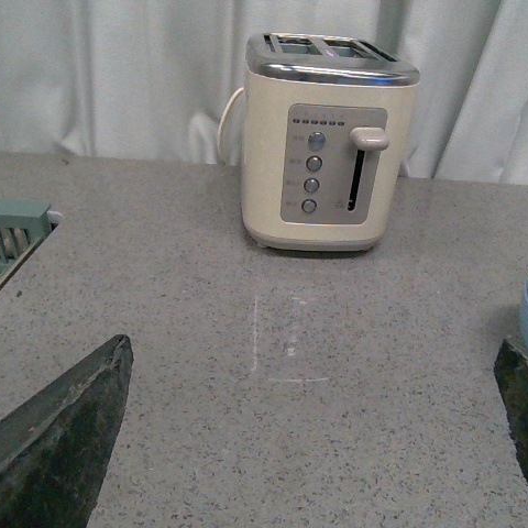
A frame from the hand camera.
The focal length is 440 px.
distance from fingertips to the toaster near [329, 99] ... 32.1 cm.
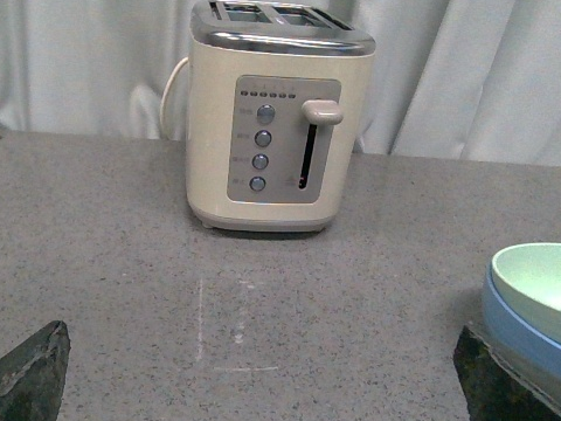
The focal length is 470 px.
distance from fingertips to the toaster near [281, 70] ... 32.1 cm.
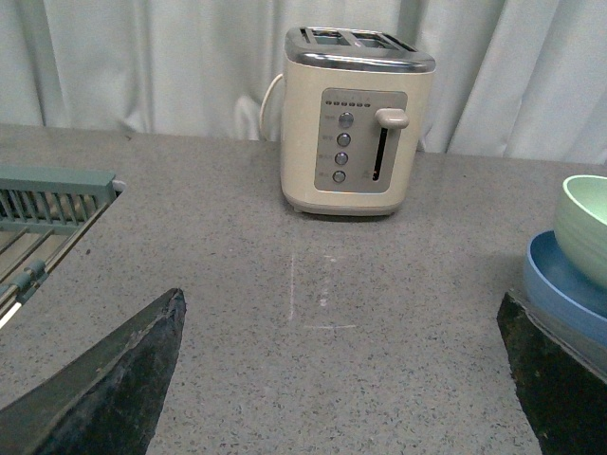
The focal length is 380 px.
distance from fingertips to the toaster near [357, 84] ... 32.1 cm.
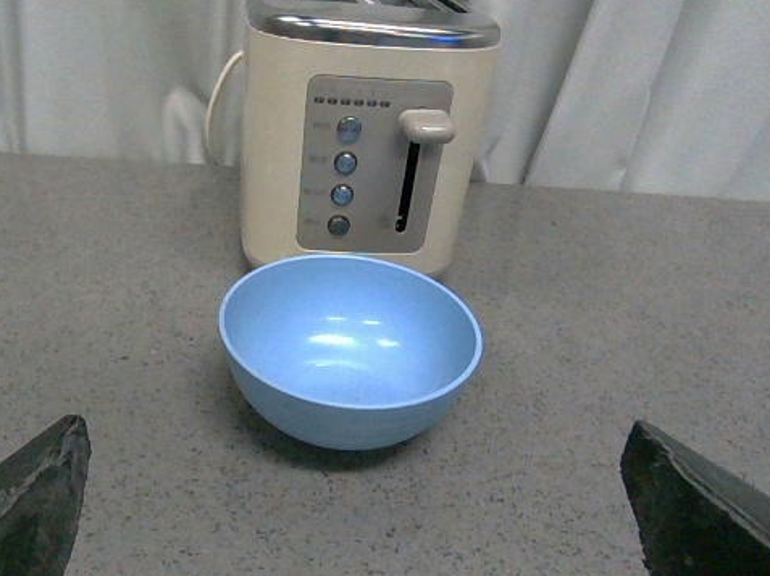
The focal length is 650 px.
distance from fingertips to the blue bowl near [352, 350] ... 30.3 cm.
